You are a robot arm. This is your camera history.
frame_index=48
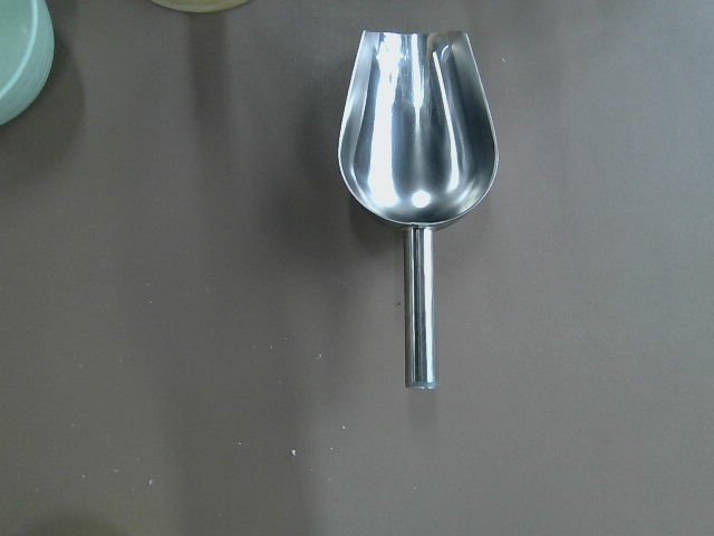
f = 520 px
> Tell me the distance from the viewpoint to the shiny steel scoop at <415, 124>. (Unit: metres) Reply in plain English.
Maybe 0.336 m.
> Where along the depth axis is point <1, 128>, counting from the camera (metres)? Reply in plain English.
I'd say 0.360 m.
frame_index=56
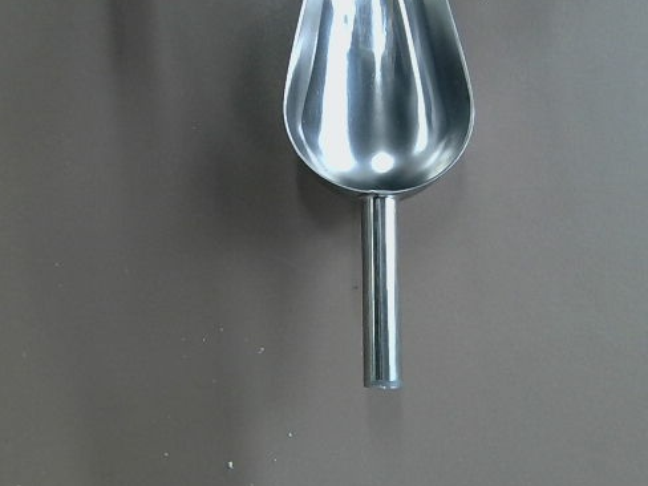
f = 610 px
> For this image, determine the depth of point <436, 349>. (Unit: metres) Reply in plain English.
Point <436, 349> sits about 0.348 m away.
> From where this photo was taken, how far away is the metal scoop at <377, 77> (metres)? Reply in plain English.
Depth: 0.336 m.
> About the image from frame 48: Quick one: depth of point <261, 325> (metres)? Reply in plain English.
Around 0.351 m.
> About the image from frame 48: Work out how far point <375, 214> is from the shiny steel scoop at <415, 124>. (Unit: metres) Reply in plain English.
Around 0.074 m, point to point.
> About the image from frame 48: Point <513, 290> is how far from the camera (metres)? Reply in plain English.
Close to 0.350 m.
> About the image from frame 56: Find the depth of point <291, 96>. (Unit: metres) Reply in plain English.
0.320 m.
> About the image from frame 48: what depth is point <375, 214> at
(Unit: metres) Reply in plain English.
Looks like 0.306 m.
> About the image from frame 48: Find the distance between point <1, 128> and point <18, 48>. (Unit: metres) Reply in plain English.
It's about 0.056 m.
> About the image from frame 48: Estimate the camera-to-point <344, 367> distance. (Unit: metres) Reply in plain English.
The camera is 0.348 m from point <344, 367>.
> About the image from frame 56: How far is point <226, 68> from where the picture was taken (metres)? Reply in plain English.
That's 0.358 m.
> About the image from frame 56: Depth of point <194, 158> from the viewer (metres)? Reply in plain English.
0.354 m, roughly.
